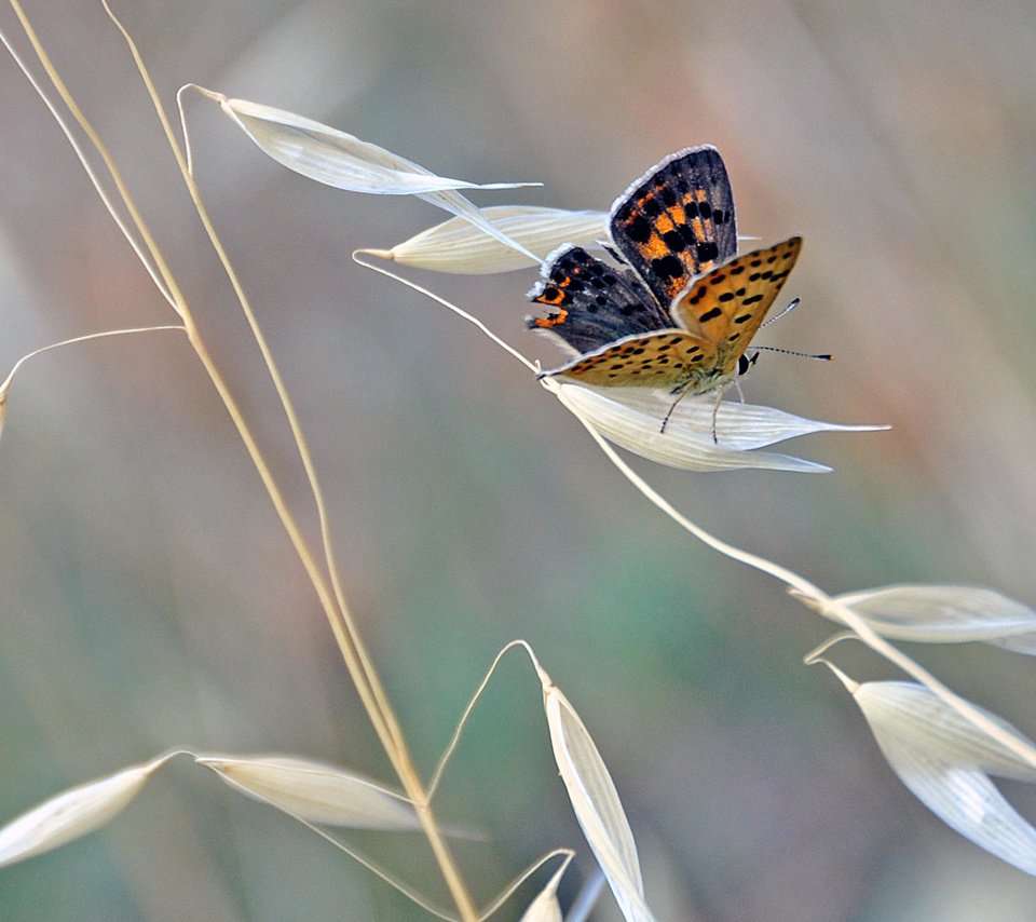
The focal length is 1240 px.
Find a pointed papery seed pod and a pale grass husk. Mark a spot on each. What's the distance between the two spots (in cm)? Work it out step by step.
Pointed papery seed pod: pixel (356, 162), depth ≈ 8.7 cm
Pale grass husk: pixel (694, 426), depth ≈ 8.9 cm
Difference in the image plane ≈ 3.0 cm
Depth difference = 8.9 - 8.7 = 0.2 cm
Straight-line distance = sqrt(difference in the image plane^2 + depth difference^2) = sqrt(3.0^2 + 0.2^2) = 3.0 cm
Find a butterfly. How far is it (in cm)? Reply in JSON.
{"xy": [664, 285], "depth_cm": 9.4}
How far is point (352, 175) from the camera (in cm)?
8.7
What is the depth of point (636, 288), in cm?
9.5
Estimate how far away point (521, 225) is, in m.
0.093
